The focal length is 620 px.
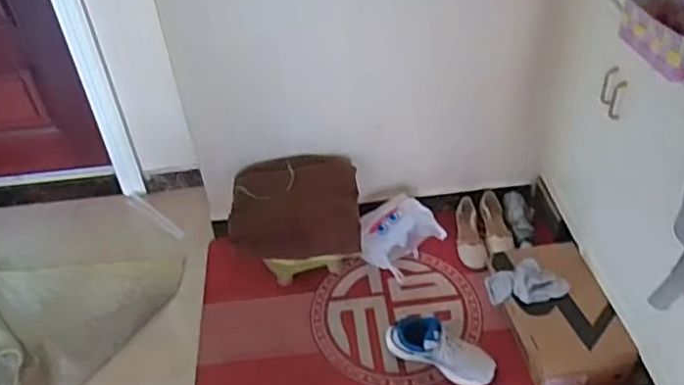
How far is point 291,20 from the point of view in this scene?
182.4 centimetres

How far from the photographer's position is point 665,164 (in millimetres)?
1399

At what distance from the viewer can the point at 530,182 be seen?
2129mm

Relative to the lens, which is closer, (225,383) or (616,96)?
(616,96)

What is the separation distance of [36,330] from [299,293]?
0.814 metres

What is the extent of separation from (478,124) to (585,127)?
478 mm

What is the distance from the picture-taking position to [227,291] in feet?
6.306

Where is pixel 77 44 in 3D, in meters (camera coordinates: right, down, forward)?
(-0.867, -0.486, 2.015)

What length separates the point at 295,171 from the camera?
74.27 inches

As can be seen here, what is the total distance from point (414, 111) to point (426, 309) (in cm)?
64.6

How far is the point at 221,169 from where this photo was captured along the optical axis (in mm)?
1973

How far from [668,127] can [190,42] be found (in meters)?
1.240

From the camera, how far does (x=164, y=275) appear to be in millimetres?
2036

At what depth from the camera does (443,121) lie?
2.076m

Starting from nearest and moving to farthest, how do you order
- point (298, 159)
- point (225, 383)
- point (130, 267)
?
point (225, 383) < point (298, 159) < point (130, 267)

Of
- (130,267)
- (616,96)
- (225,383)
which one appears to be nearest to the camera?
(616,96)

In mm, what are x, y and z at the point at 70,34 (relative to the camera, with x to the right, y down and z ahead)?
(-886, -514, 1999)

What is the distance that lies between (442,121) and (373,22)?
413mm

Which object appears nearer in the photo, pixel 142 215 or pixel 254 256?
pixel 254 256

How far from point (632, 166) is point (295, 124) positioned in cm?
97.8

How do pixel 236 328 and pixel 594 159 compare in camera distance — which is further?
pixel 236 328

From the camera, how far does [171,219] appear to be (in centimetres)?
223.6

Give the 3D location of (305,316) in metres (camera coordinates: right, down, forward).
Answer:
(-0.111, 0.376, 1.870)
